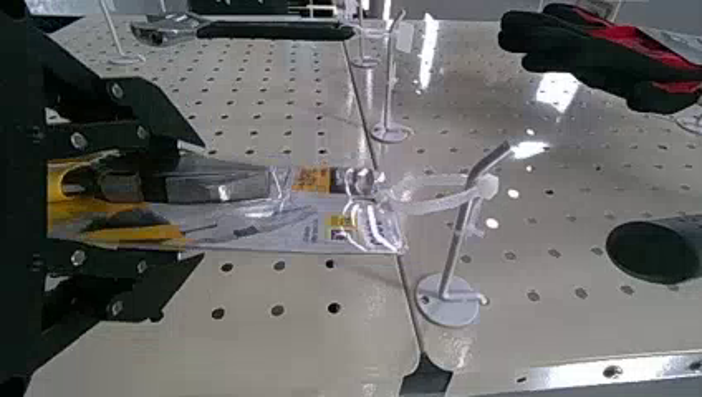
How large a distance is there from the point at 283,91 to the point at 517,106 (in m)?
0.247

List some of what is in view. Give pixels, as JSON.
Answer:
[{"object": "yellow handles", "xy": [131, 232]}, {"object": "card", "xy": [315, 224]}]

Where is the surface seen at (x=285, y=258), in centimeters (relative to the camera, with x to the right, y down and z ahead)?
(-3.9, 3.4, 20.7)

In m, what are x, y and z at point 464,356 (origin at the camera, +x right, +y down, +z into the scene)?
(0.053, 0.073, 0.168)

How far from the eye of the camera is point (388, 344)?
0.170 m

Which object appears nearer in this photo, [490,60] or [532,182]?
[532,182]

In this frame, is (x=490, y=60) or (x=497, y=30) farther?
(x=497, y=30)

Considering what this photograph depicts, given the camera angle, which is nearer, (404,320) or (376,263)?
(404,320)

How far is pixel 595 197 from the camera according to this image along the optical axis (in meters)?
0.266

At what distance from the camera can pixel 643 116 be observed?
37.8 centimetres

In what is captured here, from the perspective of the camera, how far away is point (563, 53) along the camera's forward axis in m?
0.287

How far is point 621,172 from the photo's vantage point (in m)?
0.293

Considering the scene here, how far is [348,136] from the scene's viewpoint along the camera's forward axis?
12.35 inches

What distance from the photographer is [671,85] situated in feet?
0.920

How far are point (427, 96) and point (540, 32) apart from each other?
12.3 centimetres

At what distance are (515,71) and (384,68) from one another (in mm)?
172

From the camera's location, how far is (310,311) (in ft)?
0.594

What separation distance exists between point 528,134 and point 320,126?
0.194 m
